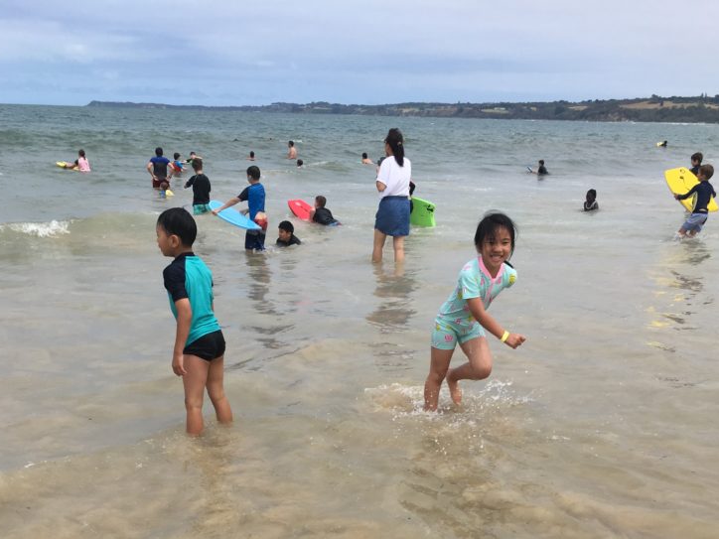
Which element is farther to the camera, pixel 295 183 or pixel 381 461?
pixel 295 183

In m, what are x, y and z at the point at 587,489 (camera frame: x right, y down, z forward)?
(1.09, 1.05, 3.44)

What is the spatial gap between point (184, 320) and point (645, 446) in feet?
8.46

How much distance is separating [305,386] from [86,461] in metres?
1.56

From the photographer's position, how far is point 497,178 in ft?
86.5

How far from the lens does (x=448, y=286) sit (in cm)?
808

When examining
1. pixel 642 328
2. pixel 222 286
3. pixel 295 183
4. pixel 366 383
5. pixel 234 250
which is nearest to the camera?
pixel 366 383

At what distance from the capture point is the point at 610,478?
355 centimetres

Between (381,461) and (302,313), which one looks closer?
(381,461)

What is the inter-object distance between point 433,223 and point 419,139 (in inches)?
1544

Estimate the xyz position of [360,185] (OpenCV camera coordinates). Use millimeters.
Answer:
(48, -2641, 22628)

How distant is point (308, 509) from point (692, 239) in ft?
33.1

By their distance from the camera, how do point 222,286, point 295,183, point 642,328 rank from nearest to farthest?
point 642,328 → point 222,286 → point 295,183

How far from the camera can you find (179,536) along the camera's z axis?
3076mm

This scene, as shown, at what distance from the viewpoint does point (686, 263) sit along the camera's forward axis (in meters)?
9.35

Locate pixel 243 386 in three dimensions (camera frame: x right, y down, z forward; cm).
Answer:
(-78, 79, 490)

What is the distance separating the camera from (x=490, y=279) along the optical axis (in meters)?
4.12

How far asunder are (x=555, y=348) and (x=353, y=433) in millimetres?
2264

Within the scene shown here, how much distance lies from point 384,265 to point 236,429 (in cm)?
539

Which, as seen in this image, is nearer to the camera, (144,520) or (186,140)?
(144,520)

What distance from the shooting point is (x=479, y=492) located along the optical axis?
339cm

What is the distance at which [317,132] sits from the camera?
6186 cm

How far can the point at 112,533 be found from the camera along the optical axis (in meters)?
3.12
